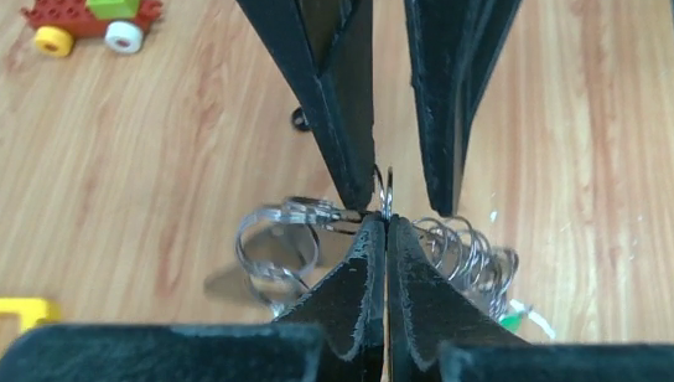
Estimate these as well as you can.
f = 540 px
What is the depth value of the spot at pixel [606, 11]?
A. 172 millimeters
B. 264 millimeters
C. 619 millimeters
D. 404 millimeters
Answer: D. 404 millimeters
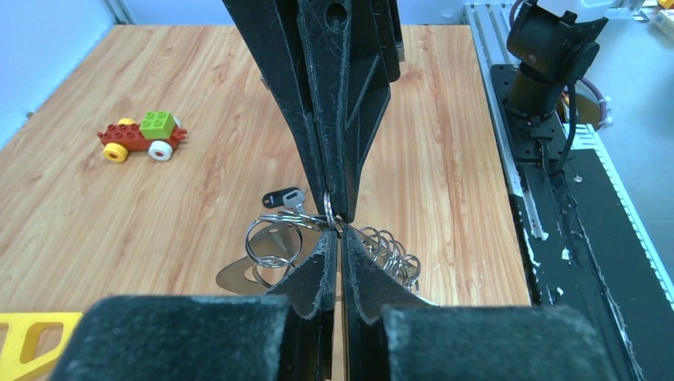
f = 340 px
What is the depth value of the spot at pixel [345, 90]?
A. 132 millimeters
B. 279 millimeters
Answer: A. 132 millimeters
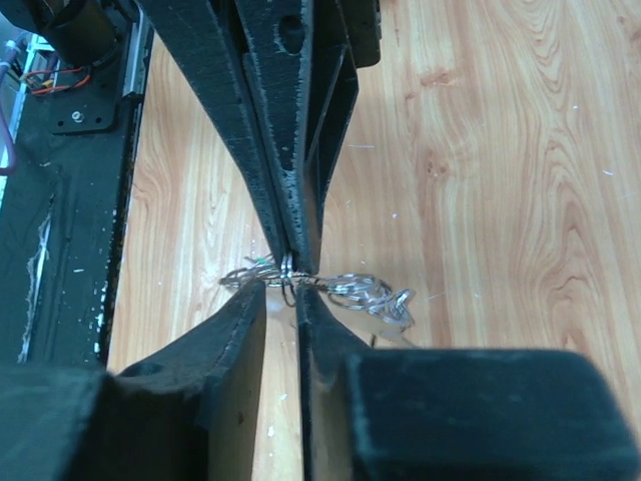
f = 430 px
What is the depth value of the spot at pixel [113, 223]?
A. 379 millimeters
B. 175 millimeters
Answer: A. 379 millimeters
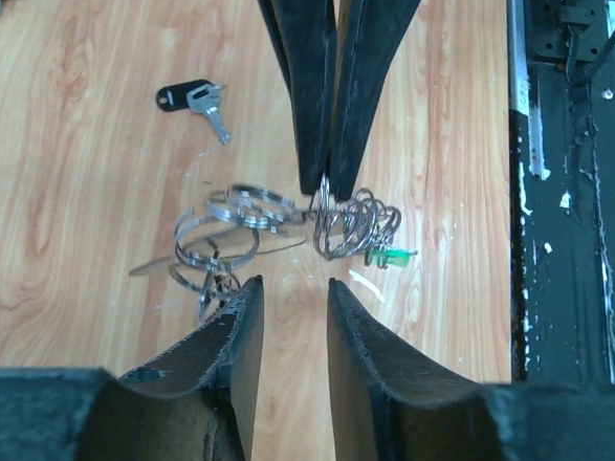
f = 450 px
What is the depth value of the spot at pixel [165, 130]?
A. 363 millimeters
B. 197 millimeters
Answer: A. 363 millimeters
